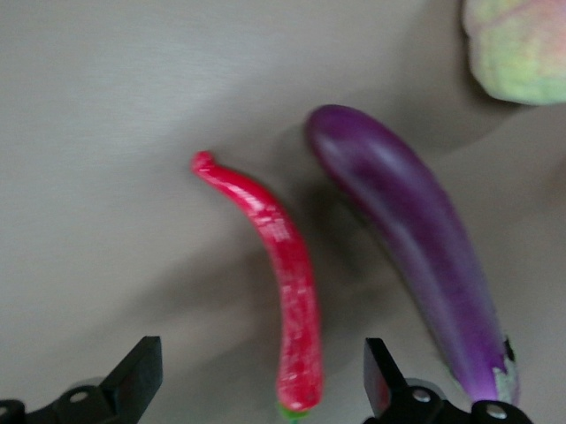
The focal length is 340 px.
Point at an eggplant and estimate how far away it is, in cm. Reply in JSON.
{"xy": [378, 171], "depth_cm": 15.9}
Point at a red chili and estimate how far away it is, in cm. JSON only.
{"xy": [299, 379], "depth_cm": 19.0}
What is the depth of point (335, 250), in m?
0.20
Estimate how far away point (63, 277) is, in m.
0.19
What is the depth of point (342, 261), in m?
0.21
